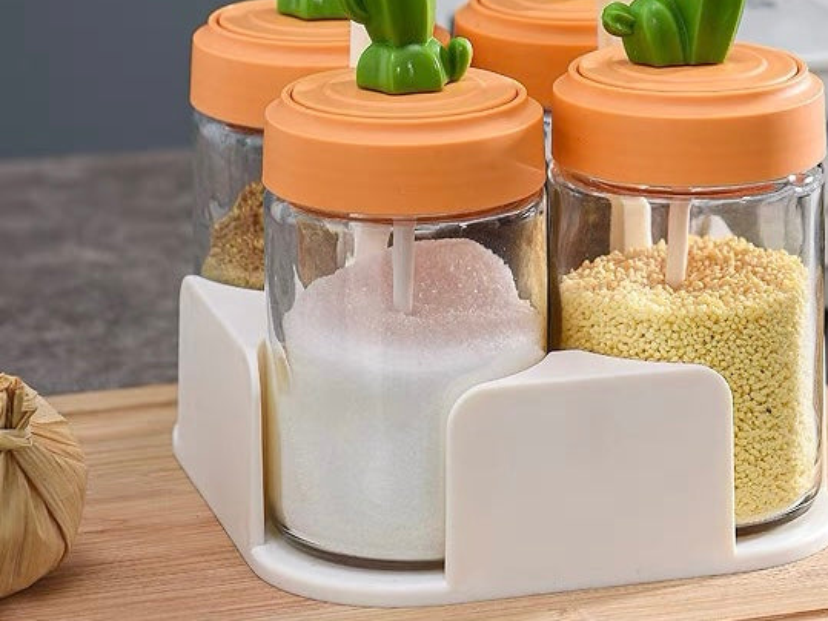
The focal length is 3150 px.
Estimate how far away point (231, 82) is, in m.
0.89
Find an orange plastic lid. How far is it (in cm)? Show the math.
Position in the image: (403, 146)
Edges: (264, 146), (541, 146)
Span in the image = 541 − 264 = 277 px
Real span ≈ 7.0 cm
Distance = focal length × real span / span in the image = 3150 × 7.0 / 277 = 79.6 cm
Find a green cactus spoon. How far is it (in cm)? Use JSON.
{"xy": [401, 6], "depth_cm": 80.4}
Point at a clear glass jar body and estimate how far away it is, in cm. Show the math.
Position in the image: (708, 308)
Edges: (555, 166), (822, 477)
Span in the image = √((822 − 555)² + (477 − 166)²) = 410 px
Real span ≈ 10.9 cm
Distance = focal length × real span / span in the image = 3150 × 10.9 / 410 = 83.7 cm
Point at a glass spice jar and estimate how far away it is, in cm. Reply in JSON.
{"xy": [392, 263], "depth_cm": 80.7}
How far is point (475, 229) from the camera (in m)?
0.82
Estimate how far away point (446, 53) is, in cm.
82.2
